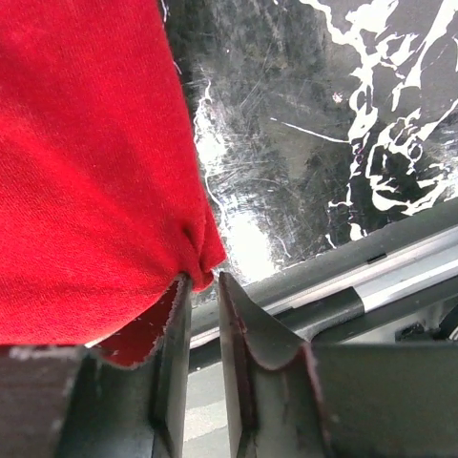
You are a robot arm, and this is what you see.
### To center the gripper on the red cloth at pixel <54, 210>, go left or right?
Confirmed: left.

